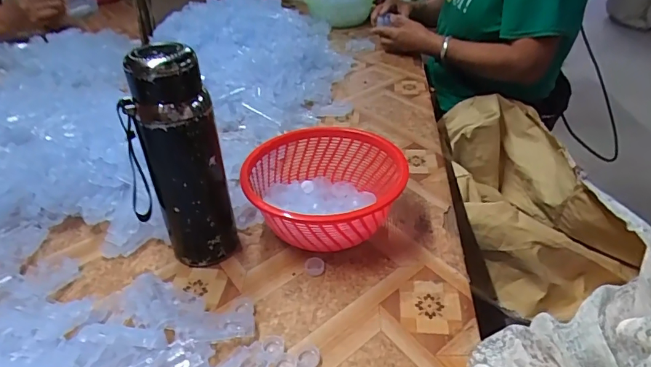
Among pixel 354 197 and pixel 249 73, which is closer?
pixel 354 197

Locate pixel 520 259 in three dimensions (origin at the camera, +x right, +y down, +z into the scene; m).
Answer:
(0.314, 0.122, 0.718)

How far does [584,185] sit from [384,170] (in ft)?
1.427

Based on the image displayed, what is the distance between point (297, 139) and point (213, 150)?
156 mm

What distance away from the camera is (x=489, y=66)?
0.914 metres

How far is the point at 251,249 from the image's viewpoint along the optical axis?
510mm

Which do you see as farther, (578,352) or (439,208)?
(439,208)

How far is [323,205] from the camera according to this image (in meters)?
0.501

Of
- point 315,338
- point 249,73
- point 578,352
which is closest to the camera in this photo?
point 578,352

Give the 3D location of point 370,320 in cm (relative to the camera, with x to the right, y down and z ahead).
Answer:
(4.3, 13.1, 42.8)

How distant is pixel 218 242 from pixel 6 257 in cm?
23.7

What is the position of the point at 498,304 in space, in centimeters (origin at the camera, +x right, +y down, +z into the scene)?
(29.7, 20.8, 76.8)

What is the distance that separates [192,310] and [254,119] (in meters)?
0.339

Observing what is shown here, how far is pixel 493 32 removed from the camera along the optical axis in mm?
919

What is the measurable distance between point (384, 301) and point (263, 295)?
0.123 meters

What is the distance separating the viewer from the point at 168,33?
903 millimetres

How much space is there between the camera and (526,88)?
37.65 inches

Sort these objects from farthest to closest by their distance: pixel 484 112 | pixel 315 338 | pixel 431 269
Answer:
pixel 484 112, pixel 431 269, pixel 315 338

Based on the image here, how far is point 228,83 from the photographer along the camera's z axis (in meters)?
0.767

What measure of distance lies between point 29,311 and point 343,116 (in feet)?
1.703

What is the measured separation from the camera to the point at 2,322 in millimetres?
401

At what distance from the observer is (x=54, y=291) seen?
0.457 metres
